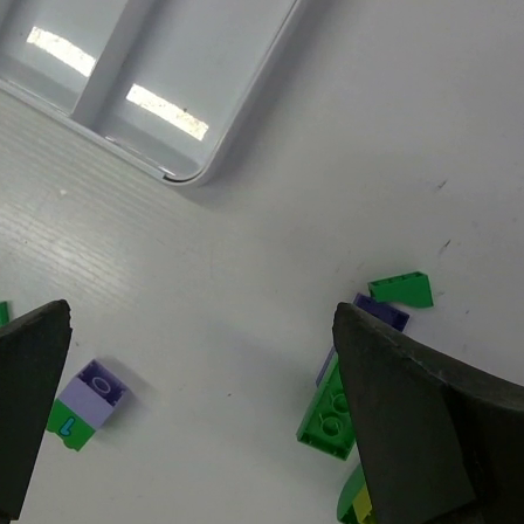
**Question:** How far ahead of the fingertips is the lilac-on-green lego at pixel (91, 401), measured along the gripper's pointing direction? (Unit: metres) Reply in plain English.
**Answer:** The lilac-on-green lego at pixel (91, 401): 0.028 m.

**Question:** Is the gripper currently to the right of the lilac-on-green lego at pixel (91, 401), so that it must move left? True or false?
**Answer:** true

